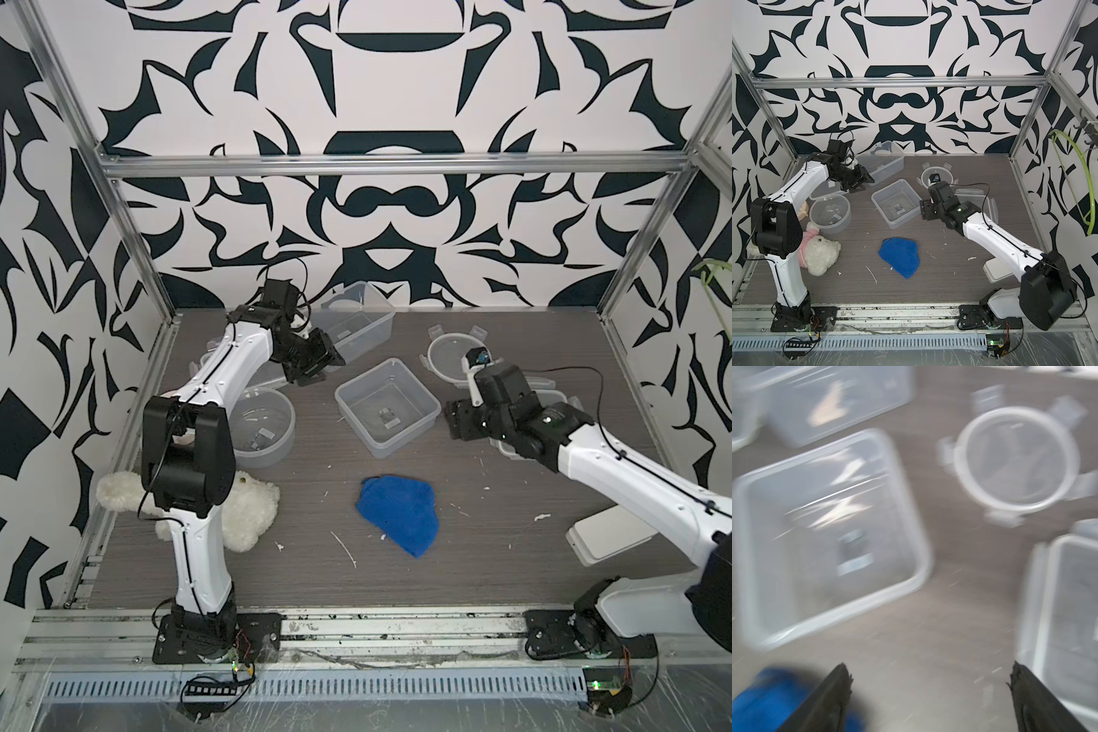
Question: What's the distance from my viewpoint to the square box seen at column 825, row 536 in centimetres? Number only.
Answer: 29.2

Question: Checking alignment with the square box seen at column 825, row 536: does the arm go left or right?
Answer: left

